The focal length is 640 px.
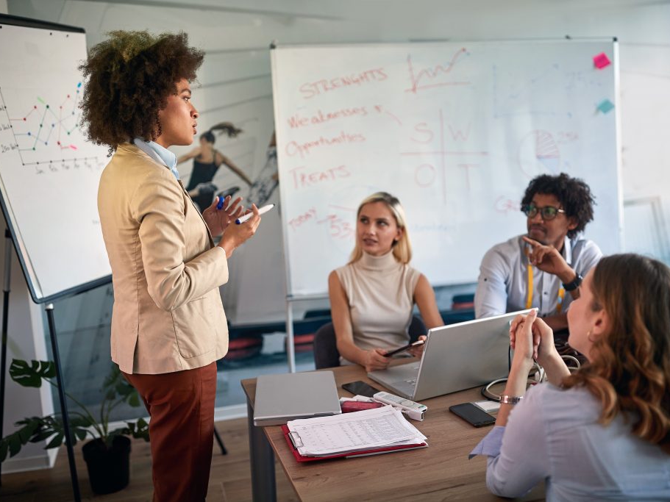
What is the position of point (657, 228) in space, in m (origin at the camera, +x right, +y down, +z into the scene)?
(1.94, -0.14, 3.82)

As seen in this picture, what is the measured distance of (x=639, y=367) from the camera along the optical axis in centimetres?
102

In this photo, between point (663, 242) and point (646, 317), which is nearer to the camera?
point (646, 317)

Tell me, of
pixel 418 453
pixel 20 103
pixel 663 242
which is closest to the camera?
pixel 418 453

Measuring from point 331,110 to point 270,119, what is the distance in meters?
0.35

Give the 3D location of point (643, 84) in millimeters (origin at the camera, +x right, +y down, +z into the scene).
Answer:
(1779, -960, 3670)

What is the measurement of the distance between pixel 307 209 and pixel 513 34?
1.53 meters

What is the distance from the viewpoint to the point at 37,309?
2.86 metres

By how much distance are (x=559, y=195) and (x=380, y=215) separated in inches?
28.8

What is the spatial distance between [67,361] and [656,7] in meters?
3.74

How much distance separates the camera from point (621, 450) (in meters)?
1.02

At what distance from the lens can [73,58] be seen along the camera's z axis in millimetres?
2549

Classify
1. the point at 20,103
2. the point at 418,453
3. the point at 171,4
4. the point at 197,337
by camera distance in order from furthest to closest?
the point at 171,4
the point at 20,103
the point at 197,337
the point at 418,453

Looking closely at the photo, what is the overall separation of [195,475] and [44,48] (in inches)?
66.1

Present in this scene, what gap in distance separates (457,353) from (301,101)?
6.04 ft

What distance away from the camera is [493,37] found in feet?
11.4

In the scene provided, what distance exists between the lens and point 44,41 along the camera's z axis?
2411 millimetres

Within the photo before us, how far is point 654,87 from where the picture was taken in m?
3.69

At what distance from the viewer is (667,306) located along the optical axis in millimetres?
1036

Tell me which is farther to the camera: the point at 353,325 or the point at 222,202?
the point at 353,325

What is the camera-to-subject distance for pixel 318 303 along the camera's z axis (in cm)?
344

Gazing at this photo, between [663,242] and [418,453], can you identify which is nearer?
[418,453]

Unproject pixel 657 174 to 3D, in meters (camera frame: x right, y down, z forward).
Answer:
(1.91, -0.45, 3.76)
